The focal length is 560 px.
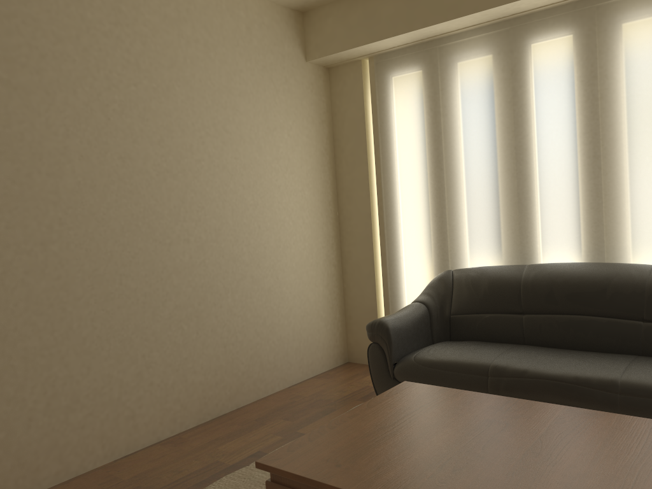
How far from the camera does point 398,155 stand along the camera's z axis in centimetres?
453

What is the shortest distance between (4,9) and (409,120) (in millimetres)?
2786

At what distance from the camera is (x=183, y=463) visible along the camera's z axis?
125 inches

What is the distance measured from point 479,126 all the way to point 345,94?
50.1 inches

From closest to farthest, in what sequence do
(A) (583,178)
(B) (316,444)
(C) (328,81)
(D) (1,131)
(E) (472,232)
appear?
(B) (316,444)
(D) (1,131)
(A) (583,178)
(E) (472,232)
(C) (328,81)

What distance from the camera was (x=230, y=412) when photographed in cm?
394

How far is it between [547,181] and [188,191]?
2413 millimetres

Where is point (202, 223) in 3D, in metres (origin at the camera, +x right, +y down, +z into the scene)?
(-0.83, -0.14, 3.80)

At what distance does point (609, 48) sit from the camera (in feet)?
11.6

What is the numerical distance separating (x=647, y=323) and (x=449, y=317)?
1.20m

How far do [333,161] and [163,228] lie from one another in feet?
6.12

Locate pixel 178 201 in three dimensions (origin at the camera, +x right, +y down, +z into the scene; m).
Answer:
(-0.95, -0.28, 3.66)

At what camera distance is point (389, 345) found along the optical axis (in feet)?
11.5

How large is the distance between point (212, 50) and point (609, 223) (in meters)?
2.88

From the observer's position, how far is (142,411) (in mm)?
3422

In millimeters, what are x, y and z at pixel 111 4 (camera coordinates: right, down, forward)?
(-1259, -1404, 3307)

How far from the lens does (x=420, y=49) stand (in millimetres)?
4332

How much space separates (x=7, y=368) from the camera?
9.28ft

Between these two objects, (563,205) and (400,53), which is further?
(400,53)

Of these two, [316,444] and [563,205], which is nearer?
[316,444]

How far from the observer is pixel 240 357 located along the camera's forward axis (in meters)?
4.05

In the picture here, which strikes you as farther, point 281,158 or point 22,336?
point 281,158

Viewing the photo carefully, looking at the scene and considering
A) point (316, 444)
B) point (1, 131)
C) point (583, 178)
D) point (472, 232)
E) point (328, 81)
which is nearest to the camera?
point (316, 444)
